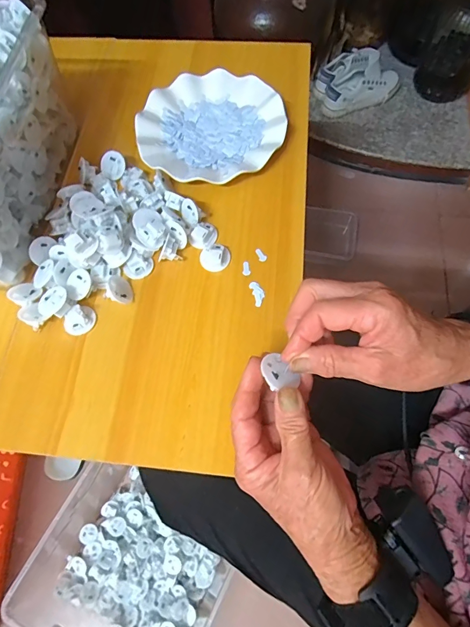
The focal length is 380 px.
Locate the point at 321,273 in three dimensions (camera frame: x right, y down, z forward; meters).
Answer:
(0.230, -0.107, 1.012)

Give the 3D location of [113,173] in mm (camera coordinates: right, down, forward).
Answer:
(-149, -172, 466)

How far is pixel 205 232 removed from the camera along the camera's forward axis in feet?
1.39

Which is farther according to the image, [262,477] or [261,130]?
[261,130]

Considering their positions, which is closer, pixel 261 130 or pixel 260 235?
pixel 260 235

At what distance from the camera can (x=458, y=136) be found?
108.8 centimetres

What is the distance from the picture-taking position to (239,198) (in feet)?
1.49

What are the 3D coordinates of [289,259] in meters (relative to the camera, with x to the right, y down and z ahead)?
(0.060, -0.060, 0.419)

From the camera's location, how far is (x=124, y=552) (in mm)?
719

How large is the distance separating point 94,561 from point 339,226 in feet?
3.07

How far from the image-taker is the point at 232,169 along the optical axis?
457 mm

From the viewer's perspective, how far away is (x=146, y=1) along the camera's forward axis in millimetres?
1100

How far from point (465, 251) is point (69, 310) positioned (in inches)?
39.85

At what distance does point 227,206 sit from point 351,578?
0.37 m

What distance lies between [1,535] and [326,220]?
101.2 centimetres

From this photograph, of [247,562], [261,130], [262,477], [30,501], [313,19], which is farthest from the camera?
[313,19]

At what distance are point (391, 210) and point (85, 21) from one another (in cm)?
105.3

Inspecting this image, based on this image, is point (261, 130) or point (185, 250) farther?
point (261, 130)

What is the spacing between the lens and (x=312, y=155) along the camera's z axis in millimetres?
1146

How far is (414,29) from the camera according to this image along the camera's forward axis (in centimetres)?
113.7

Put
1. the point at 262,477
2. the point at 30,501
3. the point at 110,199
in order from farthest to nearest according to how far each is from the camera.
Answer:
the point at 30,501 > the point at 110,199 > the point at 262,477

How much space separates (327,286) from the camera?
0.922 ft

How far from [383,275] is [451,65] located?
1.975 feet
